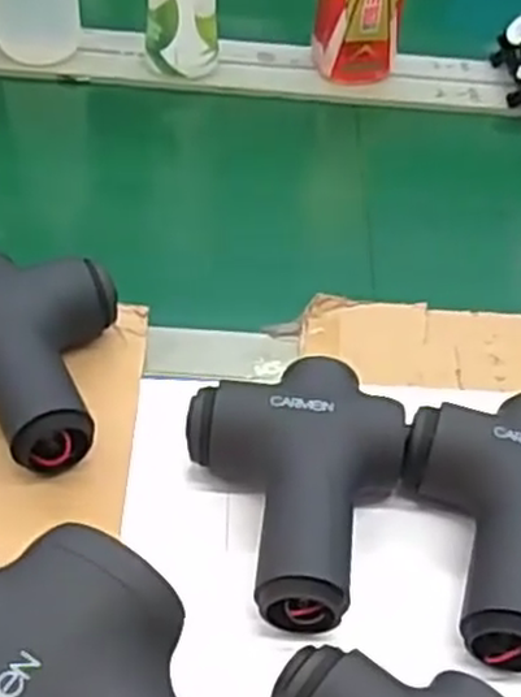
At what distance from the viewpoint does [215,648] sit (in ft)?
1.286

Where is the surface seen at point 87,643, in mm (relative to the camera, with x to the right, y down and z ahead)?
(-43, 73, 214)

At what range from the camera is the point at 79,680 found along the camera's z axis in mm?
210

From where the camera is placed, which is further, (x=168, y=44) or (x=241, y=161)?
(x=241, y=161)

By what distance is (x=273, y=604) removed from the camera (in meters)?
0.382

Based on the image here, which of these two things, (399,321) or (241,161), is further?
(241,161)

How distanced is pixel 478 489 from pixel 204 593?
5.60 inches

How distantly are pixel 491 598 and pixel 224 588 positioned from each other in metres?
0.125

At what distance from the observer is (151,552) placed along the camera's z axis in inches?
16.88

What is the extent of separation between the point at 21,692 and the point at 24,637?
1.3 centimetres

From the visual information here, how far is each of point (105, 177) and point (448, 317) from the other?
0.410m

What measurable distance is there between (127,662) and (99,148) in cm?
68.3

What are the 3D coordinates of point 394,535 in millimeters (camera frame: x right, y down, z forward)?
(70, 98, 453)

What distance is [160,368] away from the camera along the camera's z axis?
52.7 cm

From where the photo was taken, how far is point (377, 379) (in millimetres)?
531

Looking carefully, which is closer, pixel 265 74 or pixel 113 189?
pixel 265 74

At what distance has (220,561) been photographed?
0.427m

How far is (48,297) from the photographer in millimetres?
485

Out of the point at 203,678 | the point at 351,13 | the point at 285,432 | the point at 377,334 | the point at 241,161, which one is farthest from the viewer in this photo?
the point at 241,161

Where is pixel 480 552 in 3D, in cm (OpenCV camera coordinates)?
(10.3, 9.6, 40.5)

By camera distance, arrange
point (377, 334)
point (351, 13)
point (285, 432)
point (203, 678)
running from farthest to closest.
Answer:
point (351, 13), point (377, 334), point (285, 432), point (203, 678)

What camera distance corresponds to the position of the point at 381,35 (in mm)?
741

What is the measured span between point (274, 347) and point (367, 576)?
16.3 cm
